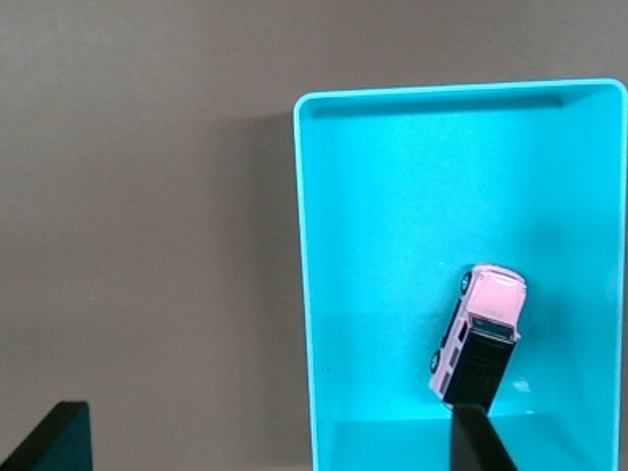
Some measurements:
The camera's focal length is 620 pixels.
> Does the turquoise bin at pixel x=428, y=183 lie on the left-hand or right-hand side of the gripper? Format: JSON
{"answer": "right"}
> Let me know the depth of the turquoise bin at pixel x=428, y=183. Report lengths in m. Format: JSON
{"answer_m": 0.553}
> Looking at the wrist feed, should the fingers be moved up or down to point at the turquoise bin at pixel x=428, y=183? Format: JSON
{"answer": "up"}
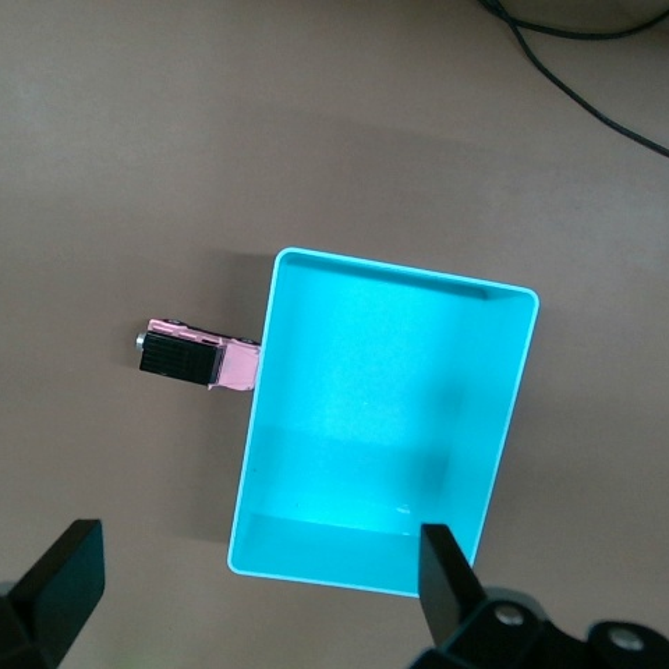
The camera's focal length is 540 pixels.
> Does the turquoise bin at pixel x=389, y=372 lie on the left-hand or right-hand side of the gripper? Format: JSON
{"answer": "right"}
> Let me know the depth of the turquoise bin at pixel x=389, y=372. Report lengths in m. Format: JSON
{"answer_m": 0.598}
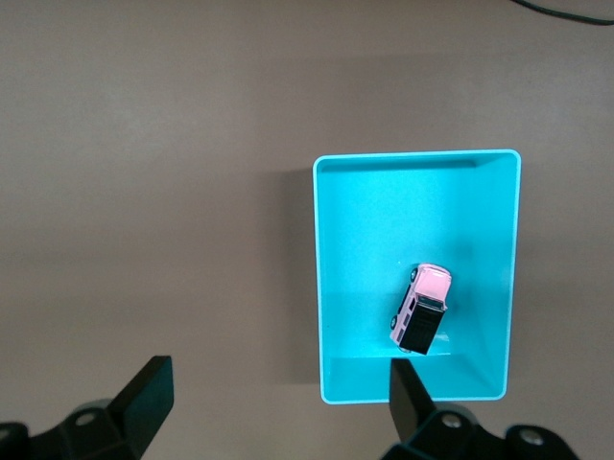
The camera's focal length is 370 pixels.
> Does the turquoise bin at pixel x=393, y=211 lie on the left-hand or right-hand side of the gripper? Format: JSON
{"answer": "right"}
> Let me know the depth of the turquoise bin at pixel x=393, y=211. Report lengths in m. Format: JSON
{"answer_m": 0.541}
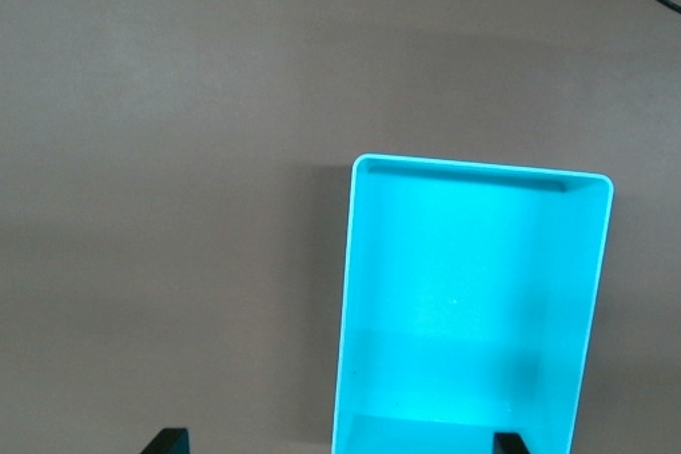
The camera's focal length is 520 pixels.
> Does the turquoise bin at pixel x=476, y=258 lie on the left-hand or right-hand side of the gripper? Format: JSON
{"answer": "right"}
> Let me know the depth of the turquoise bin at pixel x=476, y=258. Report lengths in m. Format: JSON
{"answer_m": 0.589}
